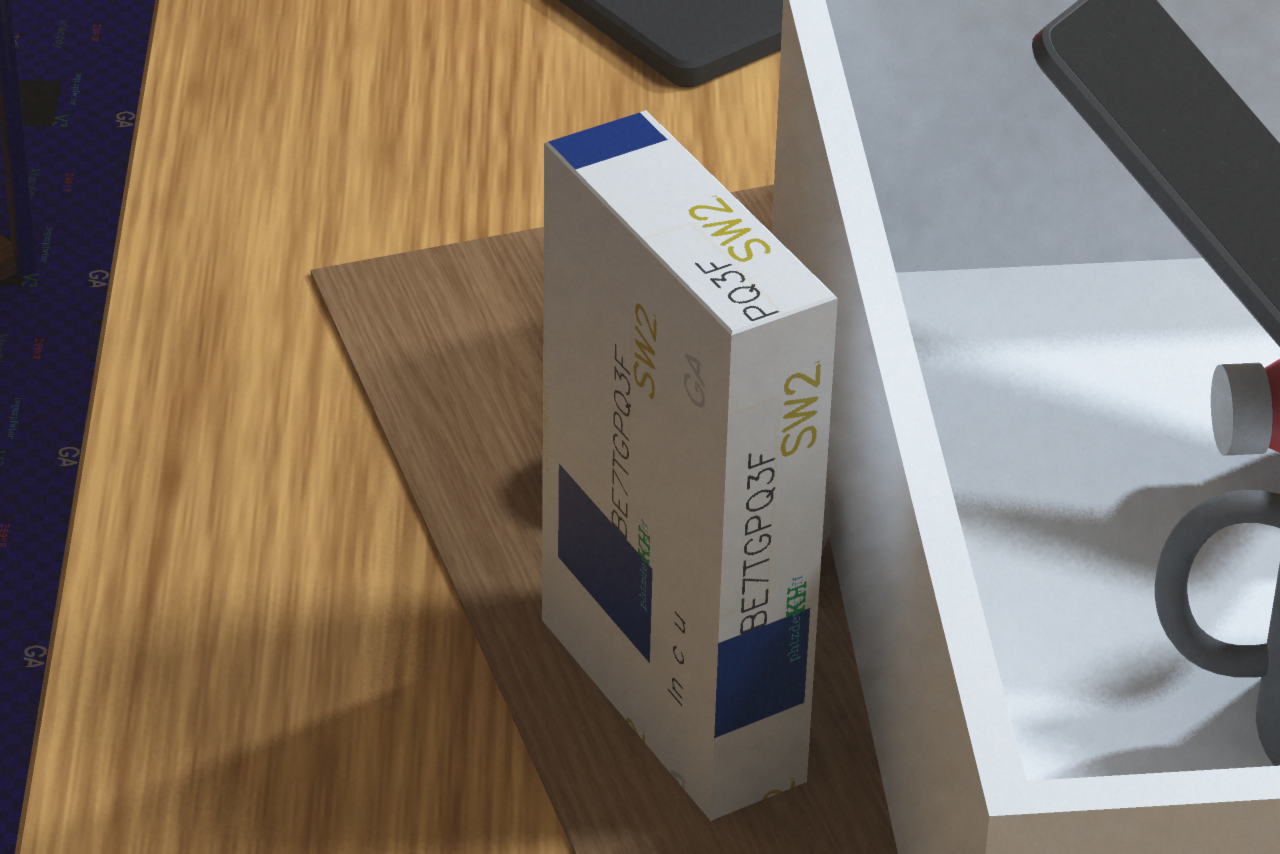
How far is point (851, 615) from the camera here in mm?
1243

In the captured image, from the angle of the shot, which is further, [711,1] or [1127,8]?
[711,1]

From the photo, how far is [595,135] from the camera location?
113.5 cm

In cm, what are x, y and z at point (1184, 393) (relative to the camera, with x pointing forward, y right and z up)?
(134.2, 18.6, 1.1)

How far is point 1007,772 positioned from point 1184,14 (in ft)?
1.293

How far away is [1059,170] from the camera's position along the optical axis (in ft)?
4.499

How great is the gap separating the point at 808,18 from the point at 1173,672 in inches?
9.89

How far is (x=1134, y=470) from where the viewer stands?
4.296 ft

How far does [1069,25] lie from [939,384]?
0.160 metres

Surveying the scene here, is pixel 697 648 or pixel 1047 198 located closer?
pixel 697 648

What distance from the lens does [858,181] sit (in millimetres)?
1234

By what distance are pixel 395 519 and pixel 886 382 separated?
0.209m

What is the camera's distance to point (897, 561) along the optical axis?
1145mm

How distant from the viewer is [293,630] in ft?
4.093

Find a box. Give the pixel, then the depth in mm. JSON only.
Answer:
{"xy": [683, 458], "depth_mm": 1116}

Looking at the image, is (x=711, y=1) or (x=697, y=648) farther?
(x=711, y=1)

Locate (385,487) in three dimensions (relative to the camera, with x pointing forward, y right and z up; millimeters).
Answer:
(1303, -84, -20)

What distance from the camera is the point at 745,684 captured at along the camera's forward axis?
115.2 cm
